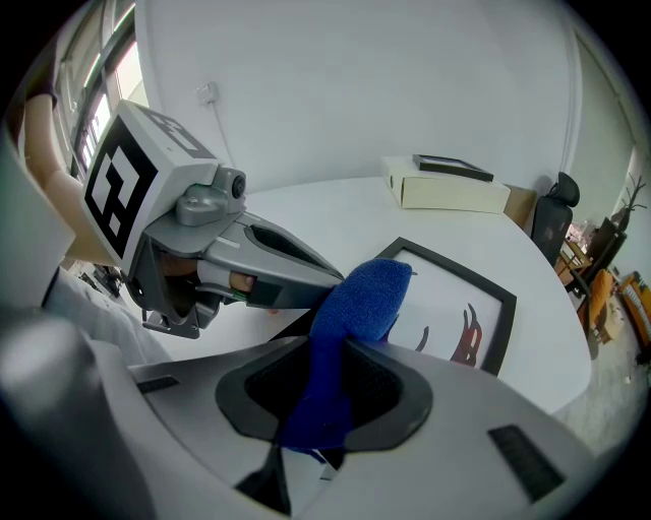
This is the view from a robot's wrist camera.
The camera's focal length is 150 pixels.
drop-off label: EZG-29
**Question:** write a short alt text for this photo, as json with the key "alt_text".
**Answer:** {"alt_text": "a gripper holding a fuzzy blue cloth over a picture frame on a white table"}

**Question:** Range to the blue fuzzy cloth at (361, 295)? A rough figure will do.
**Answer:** 0.11 meters

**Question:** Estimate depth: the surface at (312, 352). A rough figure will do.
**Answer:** 0.10 meters

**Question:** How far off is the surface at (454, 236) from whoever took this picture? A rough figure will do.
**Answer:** 0.19 meters

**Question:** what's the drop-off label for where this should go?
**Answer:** the drop-off label is EZG-29.

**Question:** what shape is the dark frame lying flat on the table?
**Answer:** it's rectangular.

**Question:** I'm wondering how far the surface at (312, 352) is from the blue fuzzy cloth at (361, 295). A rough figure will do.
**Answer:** 0.05 meters

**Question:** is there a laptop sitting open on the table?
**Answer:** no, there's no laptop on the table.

